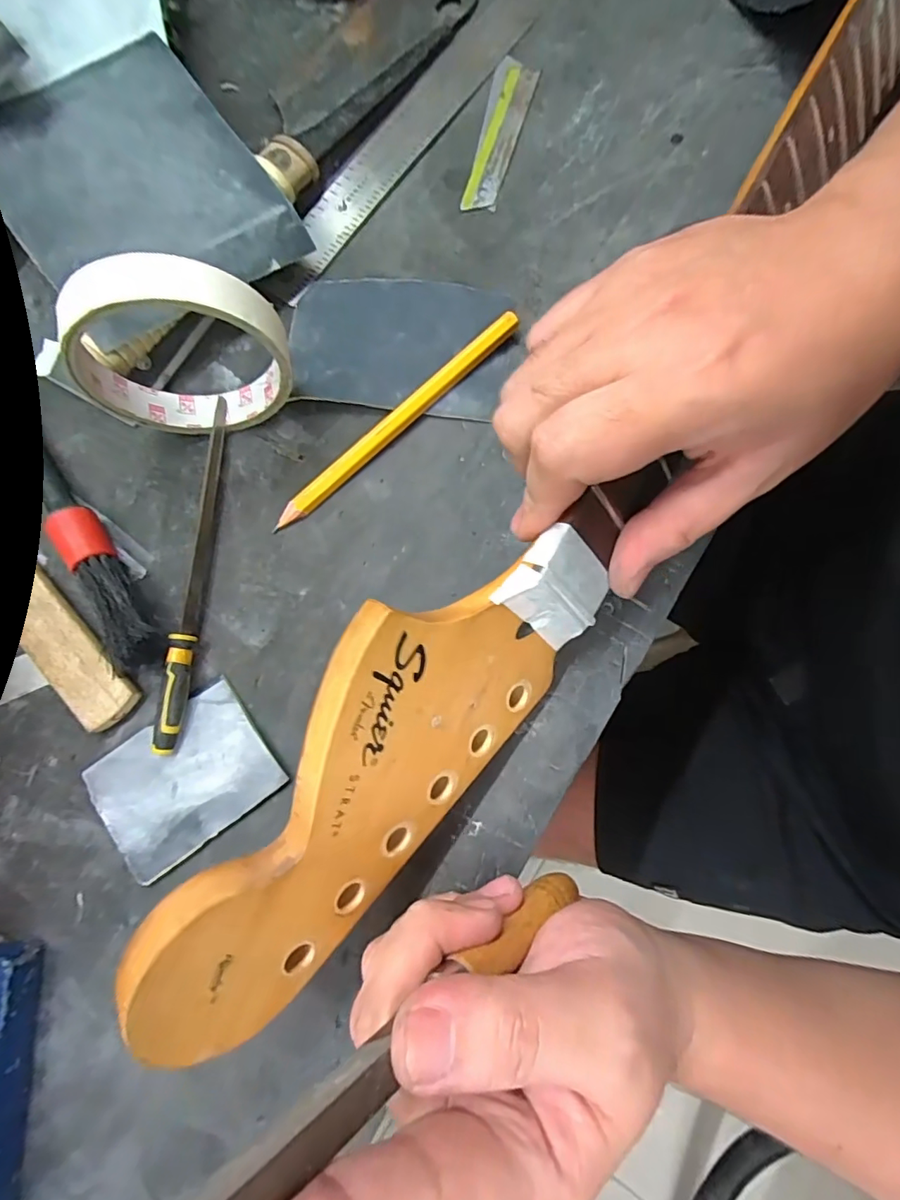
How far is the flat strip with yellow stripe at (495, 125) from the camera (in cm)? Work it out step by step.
Endpoints: (520, 62), (470, 211)
Actual span ≈ 8.7 cm
Span in the image = √((520 - 470)² + (211 - 62)²) = 157 px
Focal length ≈ 520 px
Depth = focal length × actual span / span in the image = 520 × 8.7 / 157 = 28.8 cm
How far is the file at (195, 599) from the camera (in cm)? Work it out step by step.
Endpoints: (223, 400), (158, 755)
Actual span ≈ 16.6 cm
Span in the image = √((223 - 158)² + (755 - 400)²) = 361 px
Depth = focal length × actual span / span in the image = 520 × 16.6 / 361 = 23.9 cm
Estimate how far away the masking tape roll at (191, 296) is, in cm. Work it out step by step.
Endpoints: (58, 343), (288, 343)
Actual span ≈ 9.4 cm
Span in the image = 288 - 58 = 230 px
Depth = focal length × actual span / span in the image = 520 × 9.4 / 230 = 21.3 cm
